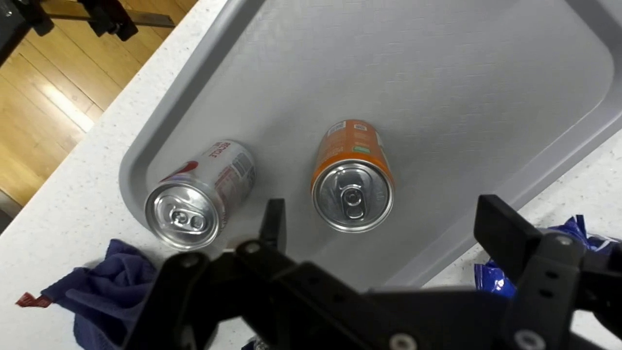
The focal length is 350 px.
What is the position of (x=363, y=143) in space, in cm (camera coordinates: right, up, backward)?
(3.5, 2.0, -25.3)

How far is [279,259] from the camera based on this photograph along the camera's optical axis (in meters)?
0.106

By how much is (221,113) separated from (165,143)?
2.62 inches

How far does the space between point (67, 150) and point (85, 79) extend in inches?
11.78

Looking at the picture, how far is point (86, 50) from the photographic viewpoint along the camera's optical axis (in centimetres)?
119.9

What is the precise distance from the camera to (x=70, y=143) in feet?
4.397

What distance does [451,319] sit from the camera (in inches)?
3.30

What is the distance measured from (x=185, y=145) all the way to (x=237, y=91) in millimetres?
76

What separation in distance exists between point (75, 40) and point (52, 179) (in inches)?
42.05

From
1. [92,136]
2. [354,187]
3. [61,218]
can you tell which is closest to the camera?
[354,187]

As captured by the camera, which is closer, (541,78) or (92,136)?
(541,78)

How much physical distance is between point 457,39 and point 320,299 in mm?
272

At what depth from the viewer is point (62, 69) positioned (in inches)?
48.53

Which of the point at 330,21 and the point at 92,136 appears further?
the point at 92,136

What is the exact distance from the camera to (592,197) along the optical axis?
328 mm

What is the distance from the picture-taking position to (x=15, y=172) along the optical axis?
1400mm

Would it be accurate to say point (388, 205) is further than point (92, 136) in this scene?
No

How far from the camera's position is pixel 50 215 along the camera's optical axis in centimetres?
38.9

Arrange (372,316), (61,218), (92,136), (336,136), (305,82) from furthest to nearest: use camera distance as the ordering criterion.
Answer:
(61,218) → (92,136) → (305,82) → (336,136) → (372,316)

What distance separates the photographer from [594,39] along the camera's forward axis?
0.279 metres

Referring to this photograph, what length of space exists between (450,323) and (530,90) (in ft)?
0.920

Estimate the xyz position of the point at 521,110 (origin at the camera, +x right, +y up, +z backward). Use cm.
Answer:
(17.7, 5.2, -30.3)

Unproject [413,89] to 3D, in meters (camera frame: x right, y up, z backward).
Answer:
(0.085, 0.070, -0.305)
